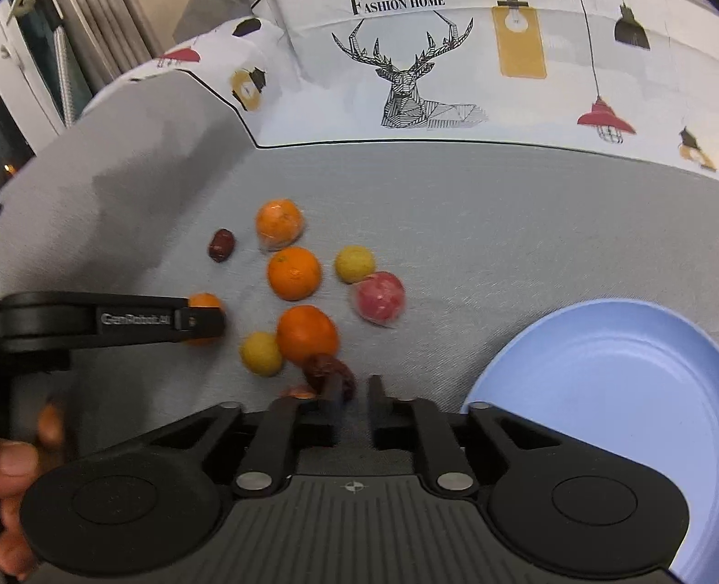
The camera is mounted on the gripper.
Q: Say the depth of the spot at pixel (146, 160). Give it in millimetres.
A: 249 mm
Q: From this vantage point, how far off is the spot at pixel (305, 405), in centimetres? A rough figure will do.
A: 10 cm
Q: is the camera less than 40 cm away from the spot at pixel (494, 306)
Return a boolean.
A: True
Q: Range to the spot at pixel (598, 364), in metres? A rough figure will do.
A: 0.15 m
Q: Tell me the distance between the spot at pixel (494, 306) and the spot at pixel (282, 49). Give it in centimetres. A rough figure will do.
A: 46 cm
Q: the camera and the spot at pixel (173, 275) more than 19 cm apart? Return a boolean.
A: True
